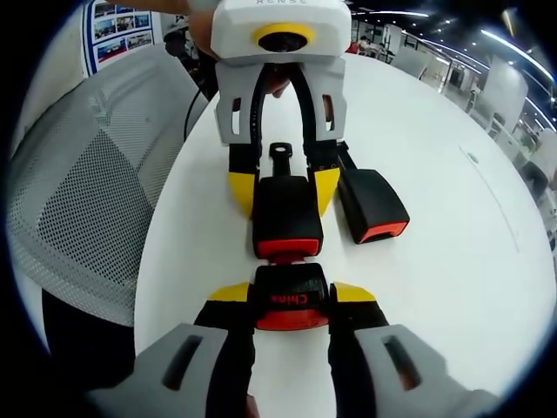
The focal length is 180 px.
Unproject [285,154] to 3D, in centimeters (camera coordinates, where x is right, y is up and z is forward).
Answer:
(0.2, 6.2, 20.5)

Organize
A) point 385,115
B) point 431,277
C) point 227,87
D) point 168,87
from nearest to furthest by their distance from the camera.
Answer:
1. point 227,87
2. point 431,277
3. point 168,87
4. point 385,115

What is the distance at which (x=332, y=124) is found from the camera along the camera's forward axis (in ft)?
0.410

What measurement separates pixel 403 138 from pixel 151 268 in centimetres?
40.0

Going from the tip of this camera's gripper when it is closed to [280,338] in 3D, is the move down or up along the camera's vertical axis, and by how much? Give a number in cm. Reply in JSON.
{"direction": "down", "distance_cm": 3.1}

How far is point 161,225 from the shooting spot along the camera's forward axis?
0.161 metres

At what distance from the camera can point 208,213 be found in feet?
0.560

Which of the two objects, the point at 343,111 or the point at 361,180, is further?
the point at 361,180

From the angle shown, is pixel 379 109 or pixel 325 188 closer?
pixel 325 188

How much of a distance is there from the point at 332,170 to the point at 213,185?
0.126m

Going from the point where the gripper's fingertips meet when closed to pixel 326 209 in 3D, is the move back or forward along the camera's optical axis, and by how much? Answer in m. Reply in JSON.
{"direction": "forward", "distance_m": 0.048}

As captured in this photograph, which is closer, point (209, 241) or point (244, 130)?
point (244, 130)

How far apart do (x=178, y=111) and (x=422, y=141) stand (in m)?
0.455

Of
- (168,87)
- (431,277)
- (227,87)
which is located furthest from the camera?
(168,87)

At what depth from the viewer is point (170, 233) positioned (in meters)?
0.156

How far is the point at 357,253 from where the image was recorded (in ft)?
0.484

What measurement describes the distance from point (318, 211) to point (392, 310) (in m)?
0.107

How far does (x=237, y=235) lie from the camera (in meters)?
0.157

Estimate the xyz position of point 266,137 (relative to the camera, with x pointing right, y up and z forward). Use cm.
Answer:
(-2.2, 9.9, 24.1)

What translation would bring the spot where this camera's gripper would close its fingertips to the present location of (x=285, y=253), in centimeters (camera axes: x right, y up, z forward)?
(-0.2, 2.9, 0.7)

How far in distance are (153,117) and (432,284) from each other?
0.416 metres

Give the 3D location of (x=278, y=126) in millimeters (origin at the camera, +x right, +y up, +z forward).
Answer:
(-6, 122, 257)

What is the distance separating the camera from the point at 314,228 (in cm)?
13.1

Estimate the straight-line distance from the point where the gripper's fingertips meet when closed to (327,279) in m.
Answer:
0.033

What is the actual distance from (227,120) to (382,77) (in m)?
0.730

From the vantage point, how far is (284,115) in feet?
0.919

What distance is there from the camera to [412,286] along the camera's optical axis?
126 mm
